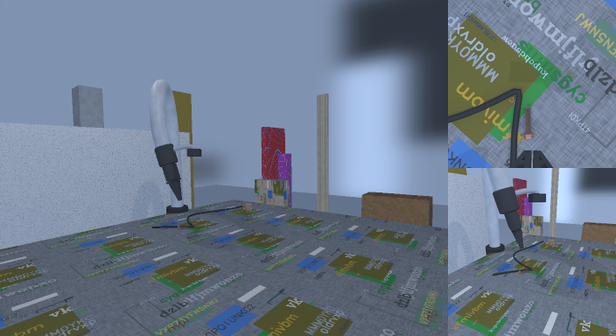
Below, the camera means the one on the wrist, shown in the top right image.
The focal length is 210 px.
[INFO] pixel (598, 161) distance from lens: 22.4 cm
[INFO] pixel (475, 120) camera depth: 22.3 cm
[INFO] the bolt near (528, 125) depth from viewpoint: 21.6 cm
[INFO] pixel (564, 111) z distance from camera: 22.3 cm
